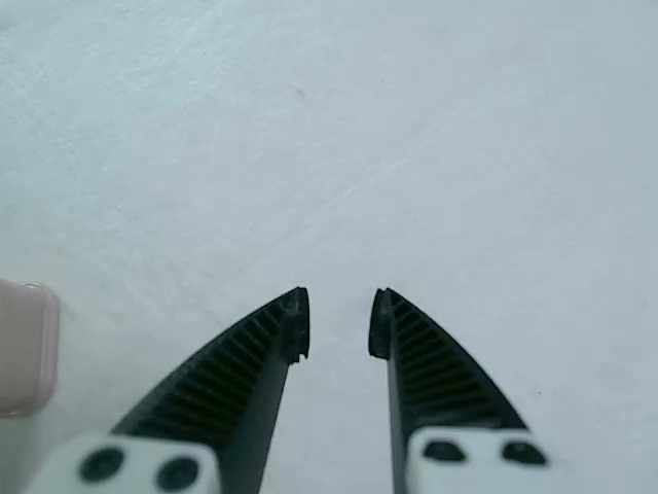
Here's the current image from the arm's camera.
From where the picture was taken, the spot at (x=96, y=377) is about 0.255 m away.
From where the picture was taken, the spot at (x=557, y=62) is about 0.309 m away.
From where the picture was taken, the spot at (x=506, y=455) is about 0.077 m away.
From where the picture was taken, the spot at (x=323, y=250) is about 0.273 m away.
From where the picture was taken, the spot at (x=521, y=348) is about 0.250 m away.
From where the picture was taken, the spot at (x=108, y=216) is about 0.287 m away.
